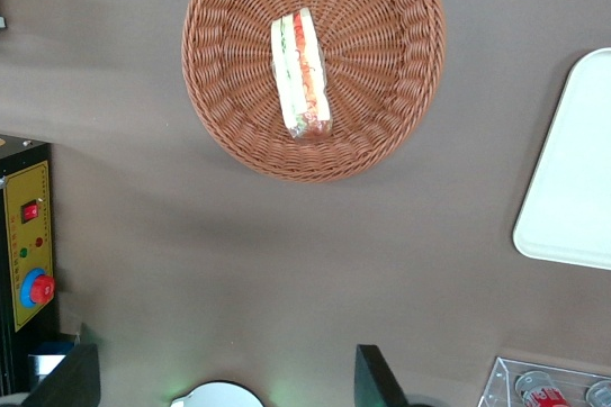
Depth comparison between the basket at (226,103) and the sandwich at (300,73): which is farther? basket
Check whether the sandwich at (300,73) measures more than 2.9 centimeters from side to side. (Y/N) Y
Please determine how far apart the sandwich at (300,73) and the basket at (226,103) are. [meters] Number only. 0.131
